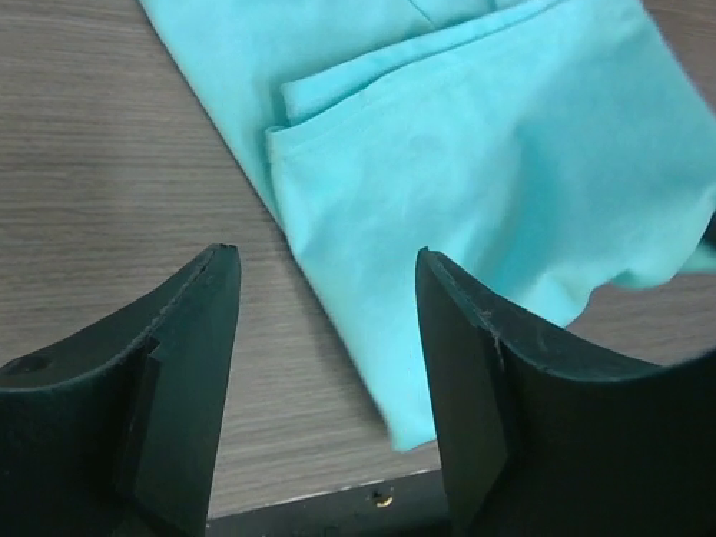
Operator: Please report the distance between the fingertips and the teal cloth at (368, 13).
Robot: 17.8 cm
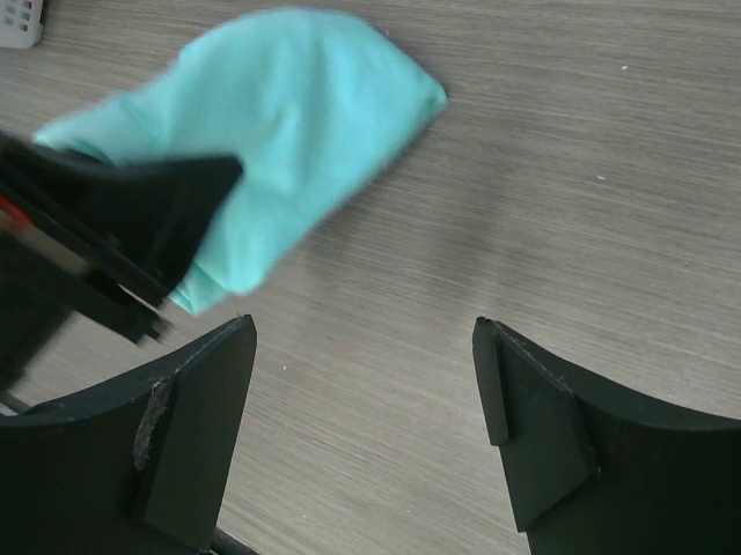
Operator: Please report the distance between the fingertips and the teal cloth at (299, 91).
Robot: 16.5 cm
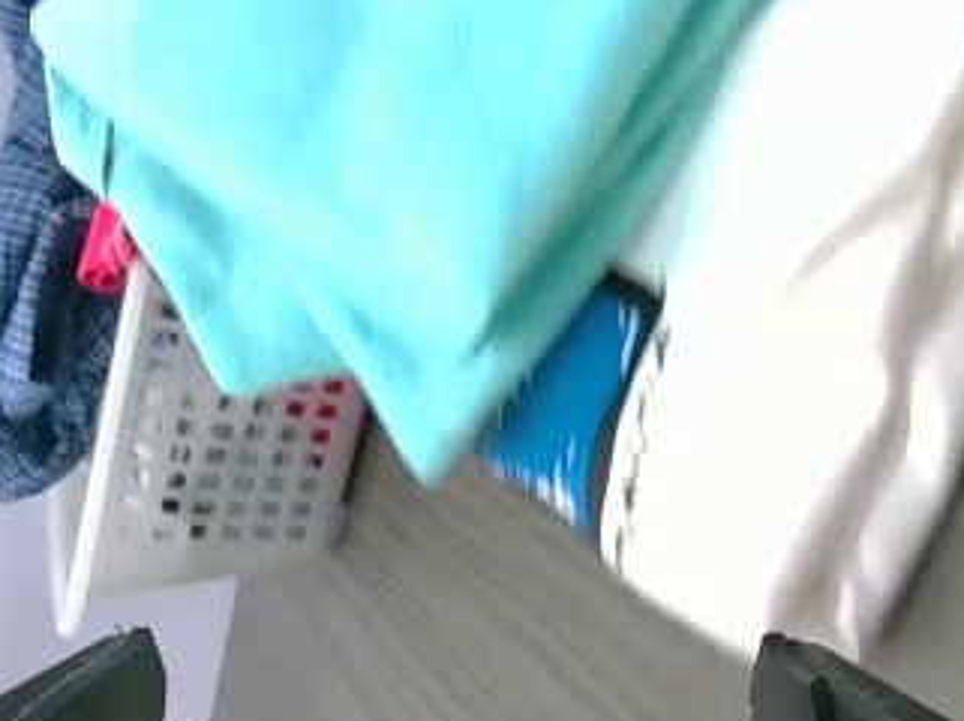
Operator: Please report the distance between the fingertips and the teal cloth at (385, 58).
Robot: 11.4 cm
